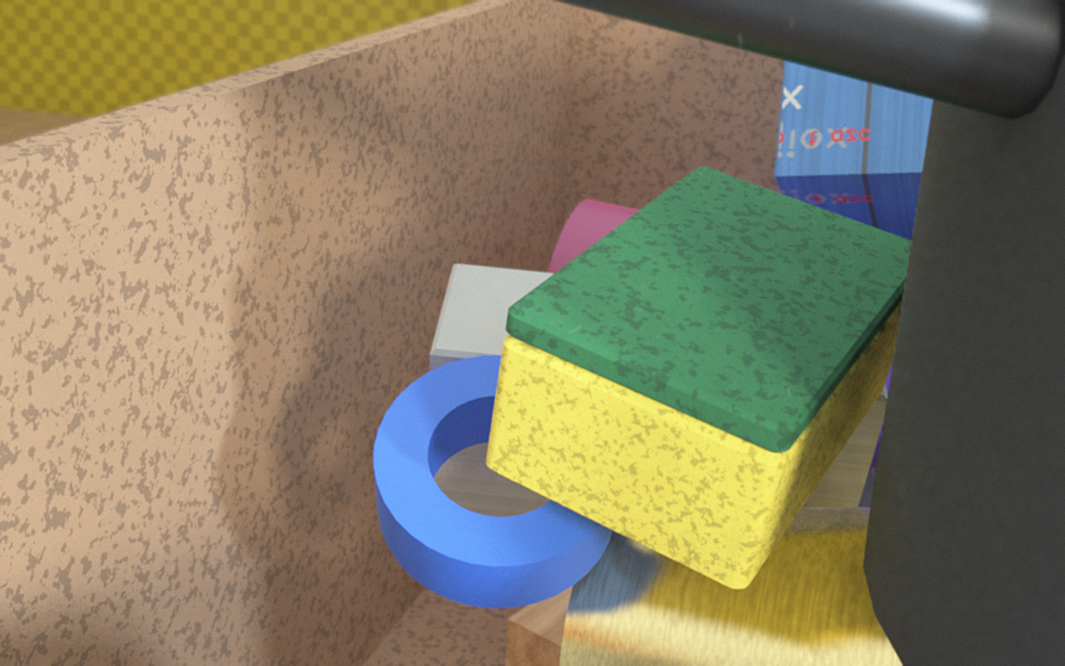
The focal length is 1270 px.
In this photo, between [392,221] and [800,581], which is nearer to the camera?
[800,581]

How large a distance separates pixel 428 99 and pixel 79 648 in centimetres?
20.8

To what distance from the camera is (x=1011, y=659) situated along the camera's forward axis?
18.4 cm

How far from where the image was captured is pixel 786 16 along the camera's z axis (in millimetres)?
160

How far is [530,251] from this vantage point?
549 mm

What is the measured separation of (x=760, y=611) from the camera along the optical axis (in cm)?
26.6

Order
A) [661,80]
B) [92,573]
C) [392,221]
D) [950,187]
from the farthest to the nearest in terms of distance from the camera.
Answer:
[661,80] → [392,221] → [92,573] → [950,187]

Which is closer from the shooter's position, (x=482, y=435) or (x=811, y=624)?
(x=811, y=624)

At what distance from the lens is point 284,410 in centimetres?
36.1

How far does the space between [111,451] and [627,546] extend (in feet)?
0.389

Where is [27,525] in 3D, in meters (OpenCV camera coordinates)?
(-0.105, 0.040, 0.263)

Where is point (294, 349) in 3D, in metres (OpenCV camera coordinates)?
(-0.068, 0.005, 0.360)

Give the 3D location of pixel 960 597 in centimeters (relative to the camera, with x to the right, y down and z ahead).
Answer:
(6.6, 4.0, 19.5)

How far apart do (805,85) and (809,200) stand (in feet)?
0.127

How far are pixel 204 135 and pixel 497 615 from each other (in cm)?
24.9

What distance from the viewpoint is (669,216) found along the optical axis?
0.278m

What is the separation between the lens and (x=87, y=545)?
0.284 m

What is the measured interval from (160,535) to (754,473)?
16.0cm

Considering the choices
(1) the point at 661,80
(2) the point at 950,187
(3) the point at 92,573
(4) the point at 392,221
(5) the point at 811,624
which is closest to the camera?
(2) the point at 950,187

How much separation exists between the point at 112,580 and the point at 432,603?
0.207m

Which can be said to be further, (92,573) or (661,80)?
(661,80)

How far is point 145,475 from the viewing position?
11.84 inches

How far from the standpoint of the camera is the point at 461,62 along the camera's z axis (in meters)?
0.439
